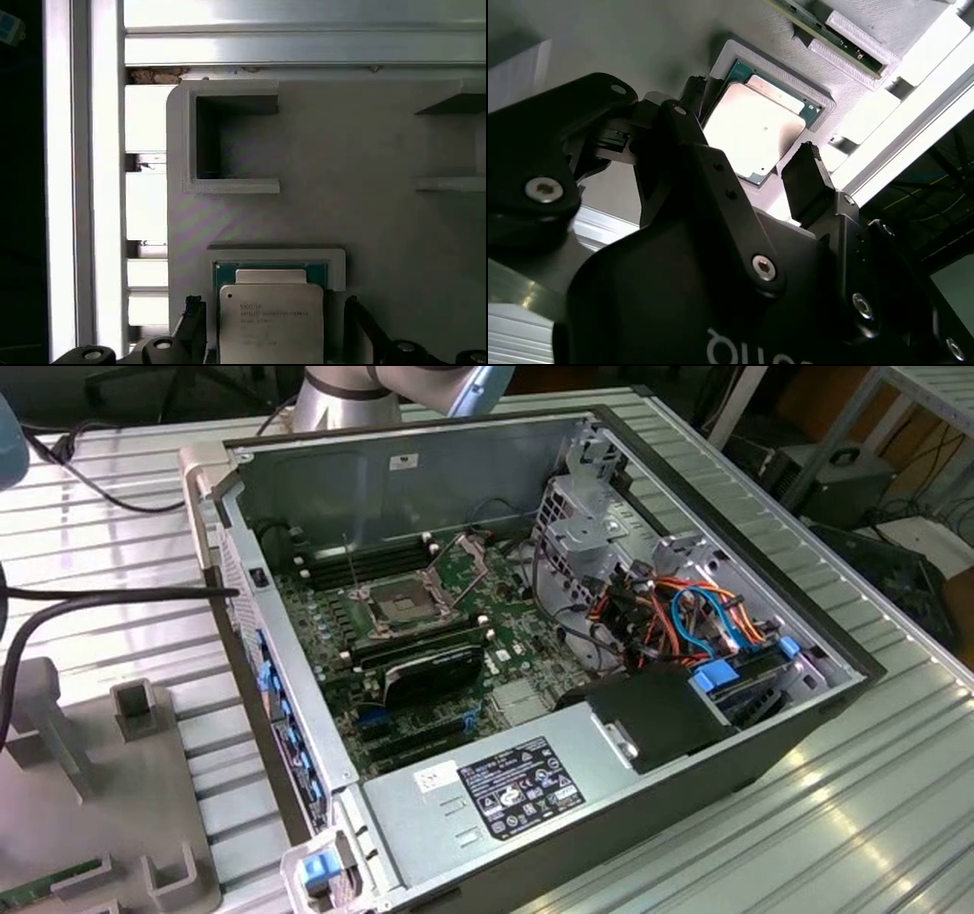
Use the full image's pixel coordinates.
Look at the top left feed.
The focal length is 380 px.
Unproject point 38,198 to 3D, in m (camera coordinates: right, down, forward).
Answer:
(-0.546, 0.045, 1.019)

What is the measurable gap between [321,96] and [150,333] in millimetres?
134

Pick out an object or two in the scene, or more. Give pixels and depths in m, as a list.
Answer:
- grey holder plate (369, 217): 0.163 m
- cpu (269, 328): 0.151 m

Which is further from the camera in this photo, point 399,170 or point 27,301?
point 27,301

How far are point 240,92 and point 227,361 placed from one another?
0.350ft

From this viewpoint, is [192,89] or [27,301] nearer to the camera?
[192,89]

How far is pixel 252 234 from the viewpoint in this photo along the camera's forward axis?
16.6cm

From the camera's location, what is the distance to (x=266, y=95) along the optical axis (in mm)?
128

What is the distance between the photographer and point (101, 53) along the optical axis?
0.176m

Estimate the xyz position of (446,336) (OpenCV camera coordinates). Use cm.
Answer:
(9.0, 6.8, 16.3)

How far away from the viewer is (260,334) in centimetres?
15.1

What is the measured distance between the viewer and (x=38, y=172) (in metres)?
1.017

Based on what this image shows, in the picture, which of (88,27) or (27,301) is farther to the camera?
(27,301)

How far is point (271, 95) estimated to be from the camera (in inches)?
5.11

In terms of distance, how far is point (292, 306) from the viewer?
15.0cm

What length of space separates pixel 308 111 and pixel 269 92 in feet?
0.139

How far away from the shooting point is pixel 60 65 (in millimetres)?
175

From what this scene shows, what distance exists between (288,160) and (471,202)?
0.082 m
